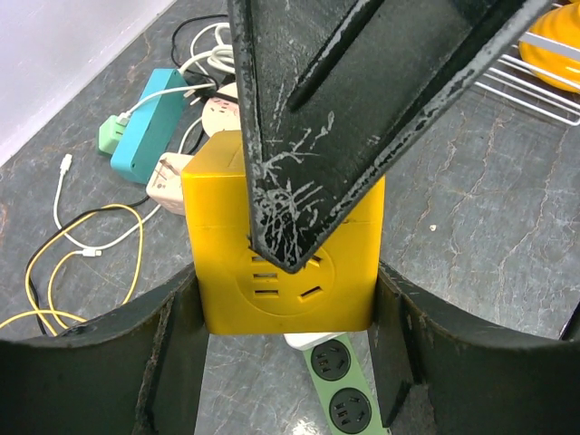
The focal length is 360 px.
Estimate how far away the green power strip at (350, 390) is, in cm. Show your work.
True size ~ 4.5 cm
Edges: (322, 404), (367, 383)
Size in the image = sqrt((367 - 322)**2 + (404 - 383)**2) = 50 px
Distance = focal length * true size / size in the image = 360 * 4.5 / 50 = 32.4 cm
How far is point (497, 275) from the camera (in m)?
0.360
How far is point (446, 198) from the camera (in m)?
0.399
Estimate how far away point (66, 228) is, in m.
0.462
